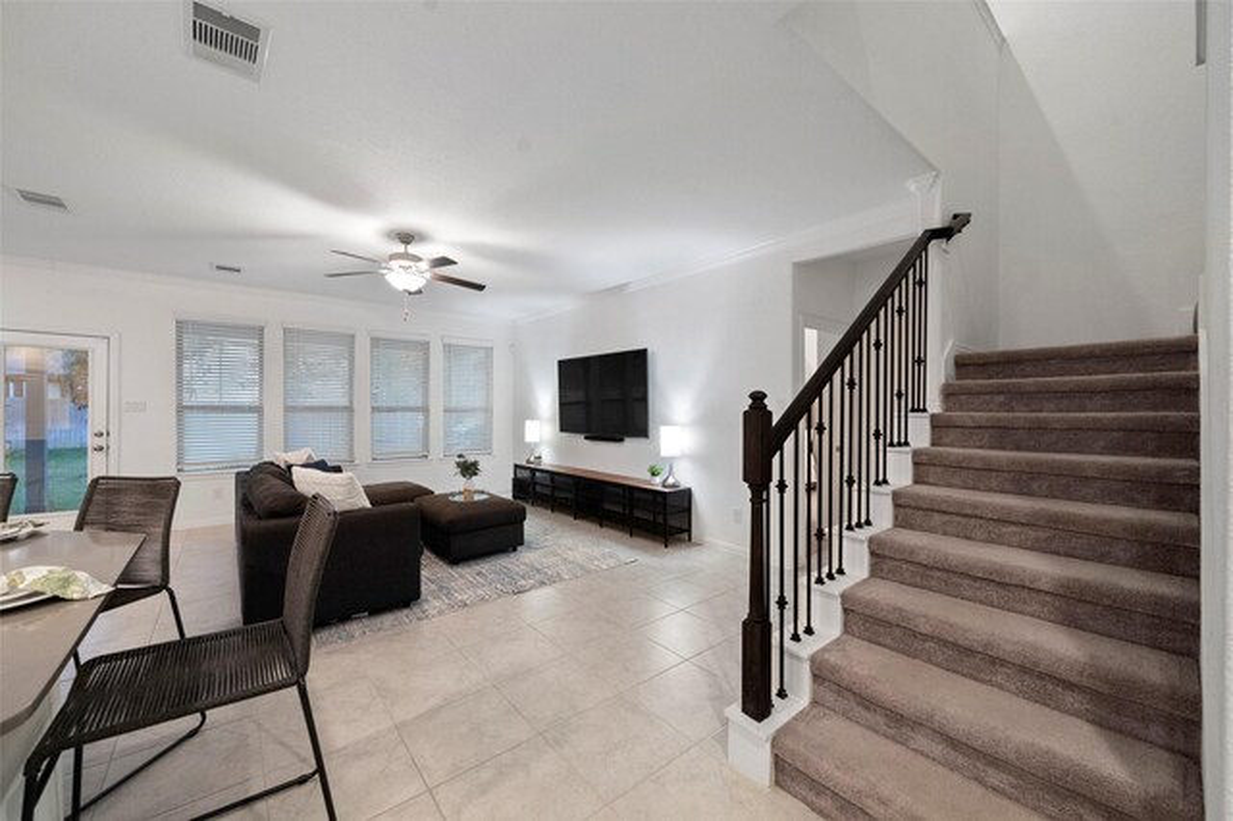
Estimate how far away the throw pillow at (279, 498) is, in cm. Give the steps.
Endpoints: (246, 497), (307, 498)
True span ≈ 36.3 cm
Apparent span = √((307 - 246)² + (498 - 497)²) = 61 px
Focal length ≈ 490 px
Depth = focal length × true span / apparent span = 490 × 36.3 / 61 = 291.6 cm
